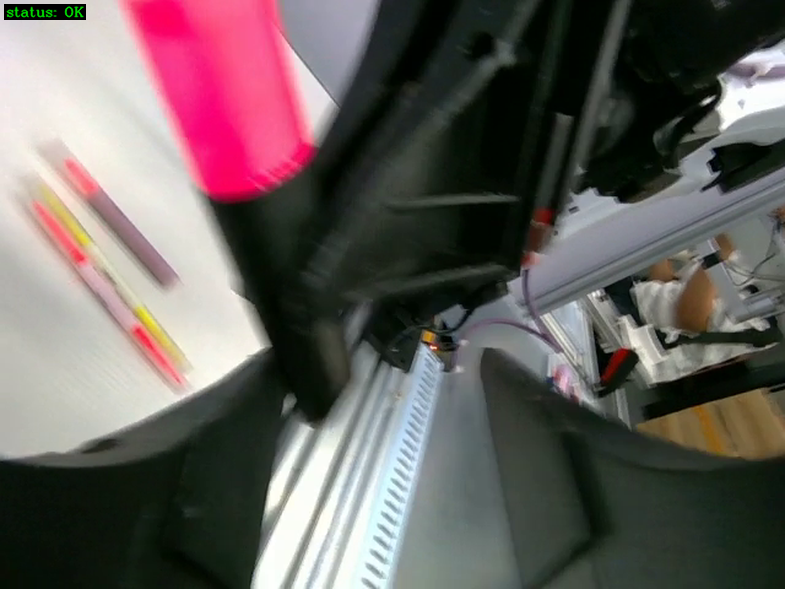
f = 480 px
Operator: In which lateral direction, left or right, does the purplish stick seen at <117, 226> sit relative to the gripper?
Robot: Left.
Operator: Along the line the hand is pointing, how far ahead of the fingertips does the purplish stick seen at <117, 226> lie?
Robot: 0.162 metres.
